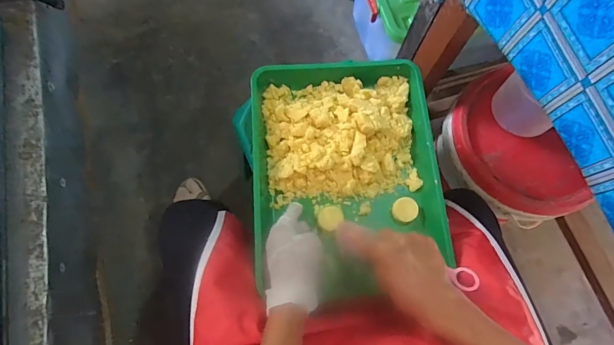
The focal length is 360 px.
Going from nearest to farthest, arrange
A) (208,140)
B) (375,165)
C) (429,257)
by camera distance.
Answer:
(429,257)
(375,165)
(208,140)

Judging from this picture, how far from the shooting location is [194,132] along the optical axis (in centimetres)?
99.7

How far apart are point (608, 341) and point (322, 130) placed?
3.130 ft

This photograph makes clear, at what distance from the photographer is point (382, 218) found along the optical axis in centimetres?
55.2

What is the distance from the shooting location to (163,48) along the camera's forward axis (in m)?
1.155

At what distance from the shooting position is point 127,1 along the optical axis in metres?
1.142

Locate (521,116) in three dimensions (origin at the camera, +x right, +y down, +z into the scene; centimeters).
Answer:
(40.2, -10.6, 68.2)

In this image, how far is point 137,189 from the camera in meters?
0.991

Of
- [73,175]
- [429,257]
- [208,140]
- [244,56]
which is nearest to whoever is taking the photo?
[429,257]

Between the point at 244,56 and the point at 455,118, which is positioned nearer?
the point at 455,118

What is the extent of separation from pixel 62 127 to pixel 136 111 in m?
0.427

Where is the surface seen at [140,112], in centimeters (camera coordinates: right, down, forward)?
(-49.7, -17.9, 108.6)

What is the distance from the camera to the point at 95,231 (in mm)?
734

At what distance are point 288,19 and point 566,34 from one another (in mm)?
955

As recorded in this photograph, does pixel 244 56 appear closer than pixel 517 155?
No

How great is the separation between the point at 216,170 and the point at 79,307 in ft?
1.576

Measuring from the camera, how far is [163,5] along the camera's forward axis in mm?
1182

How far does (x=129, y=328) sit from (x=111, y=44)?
32.39 inches

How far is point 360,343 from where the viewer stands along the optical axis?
449 mm

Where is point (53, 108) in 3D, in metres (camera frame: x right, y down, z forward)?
(-0.453, -0.114, 0.648)

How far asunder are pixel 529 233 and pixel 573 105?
2.435 ft

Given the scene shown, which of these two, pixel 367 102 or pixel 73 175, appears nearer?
pixel 367 102

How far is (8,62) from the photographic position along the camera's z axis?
0.612 m
